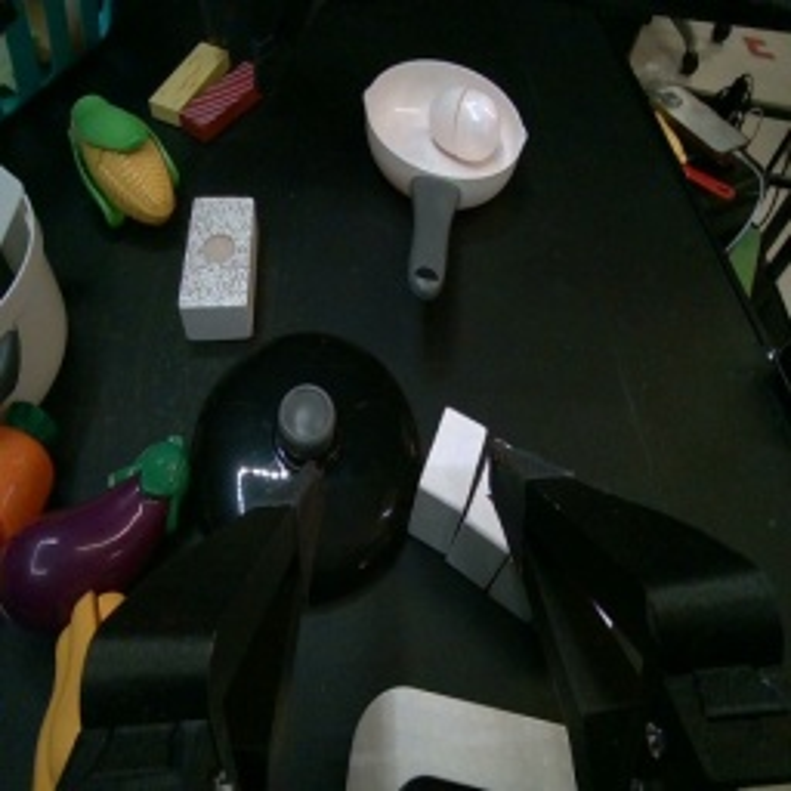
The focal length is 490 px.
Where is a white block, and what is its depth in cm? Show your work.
Position in the image: (217, 264)
Edges: (184, 266), (255, 269)
Apparent size = sqrt((255 - 184)^2 + (269 - 266)^2) = 71 px
True size ≈ 3.9 cm
Distance = focal length * true size / apparent size = 490 * 3.9 / 71 = 26.9 cm
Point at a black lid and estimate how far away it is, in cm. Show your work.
Position in the image: (304, 449)
Edges: (215, 392), (406, 518)
Apparent size = sqrt((406 - 215)^2 + (518 - 392)^2) = 229 px
True size ≈ 10.3 cm
Distance = focal length * true size / apparent size = 490 * 10.3 / 229 = 22.0 cm
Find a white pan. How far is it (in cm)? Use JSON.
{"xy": [403, 122], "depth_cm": 37.9}
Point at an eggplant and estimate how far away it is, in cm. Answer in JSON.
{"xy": [109, 526], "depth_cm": 18.6}
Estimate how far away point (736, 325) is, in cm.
32.7
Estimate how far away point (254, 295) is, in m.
0.291
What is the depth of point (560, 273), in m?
0.332
